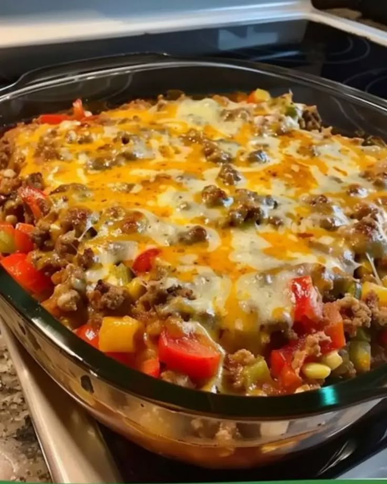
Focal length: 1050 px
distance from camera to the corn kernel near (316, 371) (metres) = 0.457
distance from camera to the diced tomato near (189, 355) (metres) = 0.446
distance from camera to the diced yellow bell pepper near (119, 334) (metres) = 0.457
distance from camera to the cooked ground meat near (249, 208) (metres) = 0.516
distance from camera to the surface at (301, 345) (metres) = 0.468
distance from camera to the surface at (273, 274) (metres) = 0.479
